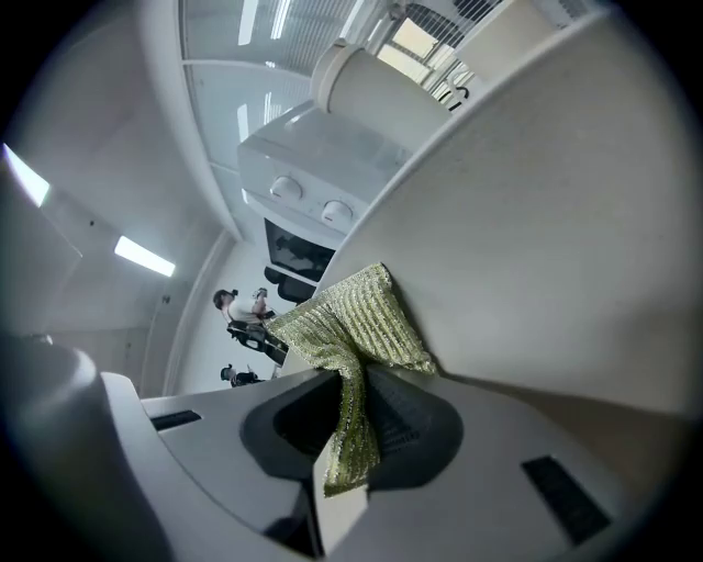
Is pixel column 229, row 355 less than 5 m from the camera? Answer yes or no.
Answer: Yes
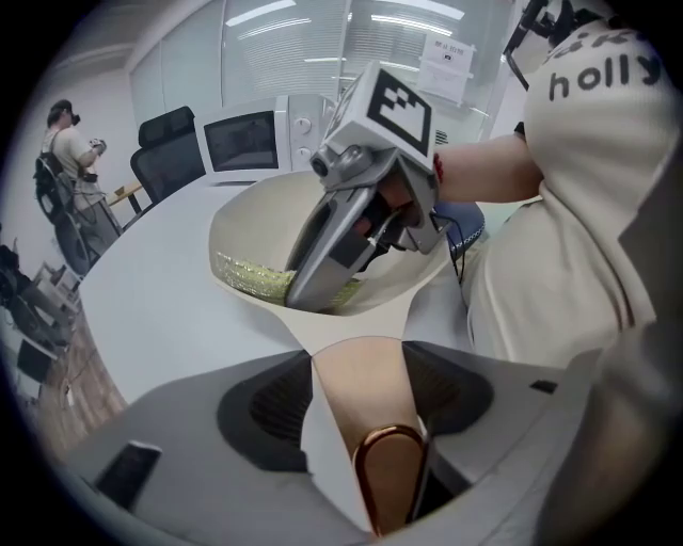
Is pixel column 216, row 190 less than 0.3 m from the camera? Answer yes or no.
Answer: No
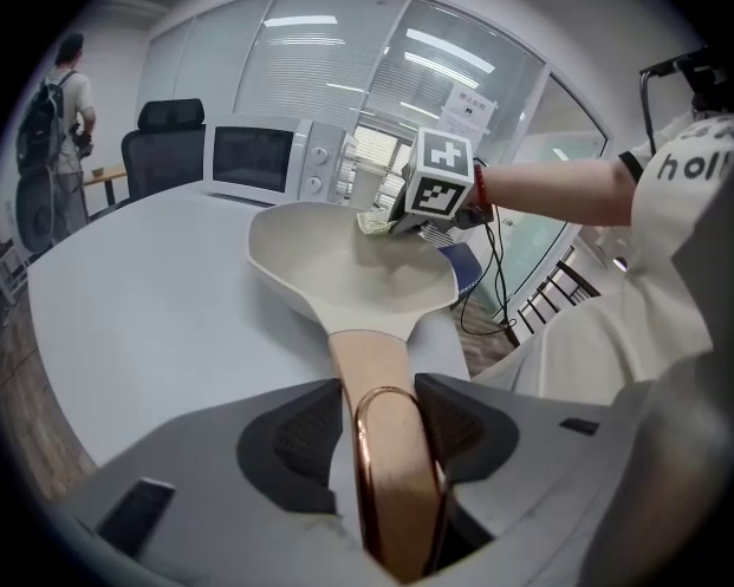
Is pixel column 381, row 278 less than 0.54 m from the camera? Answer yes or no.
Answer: Yes
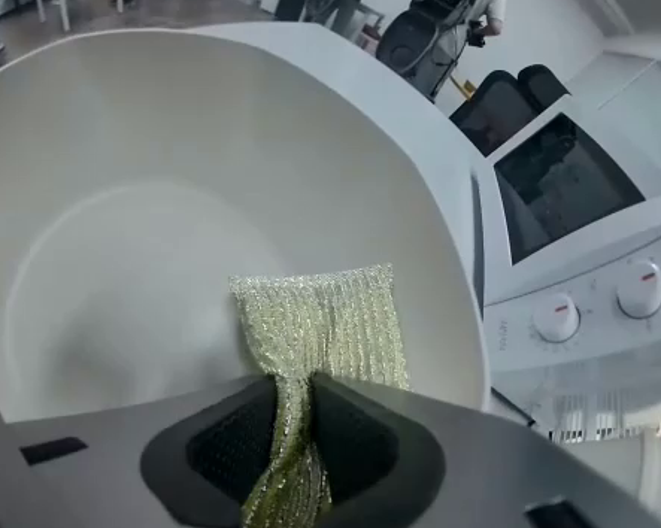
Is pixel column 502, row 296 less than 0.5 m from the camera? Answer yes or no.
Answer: Yes
